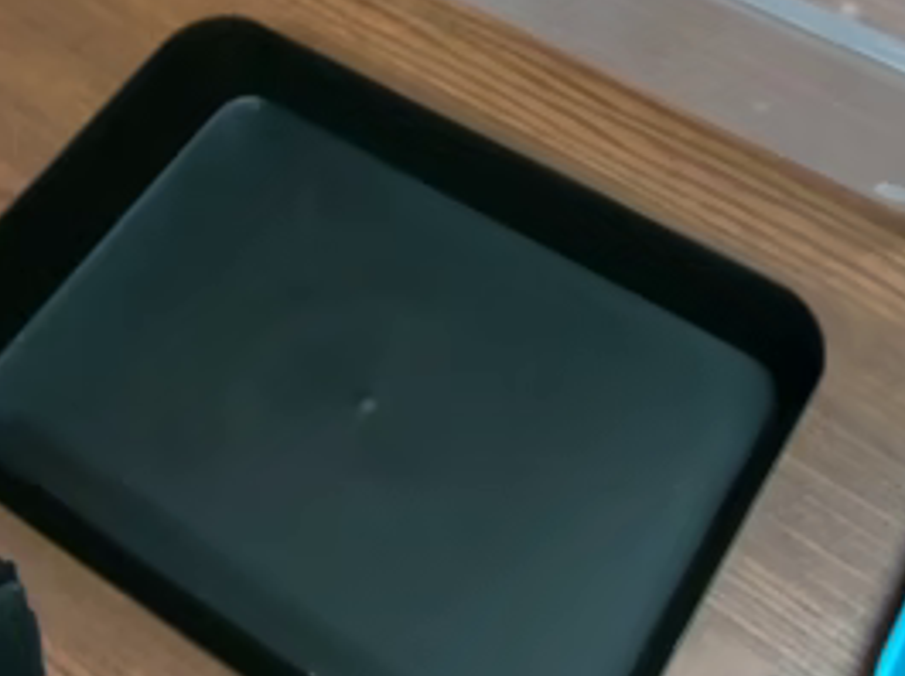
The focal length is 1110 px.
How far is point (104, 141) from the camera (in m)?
0.41
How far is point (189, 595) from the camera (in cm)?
36.0
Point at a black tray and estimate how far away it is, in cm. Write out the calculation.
Pixel: (380, 397)
Opposite edges: (201, 643), (472, 133)
Span in pixels = √((472 - 201)² + (643 - 133)²) = 578 px
True span ≈ 19.4 cm
Depth = focal length × true span / span in pixels = 1110 × 19.4 / 578 = 37.3 cm
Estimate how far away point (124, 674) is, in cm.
34.8
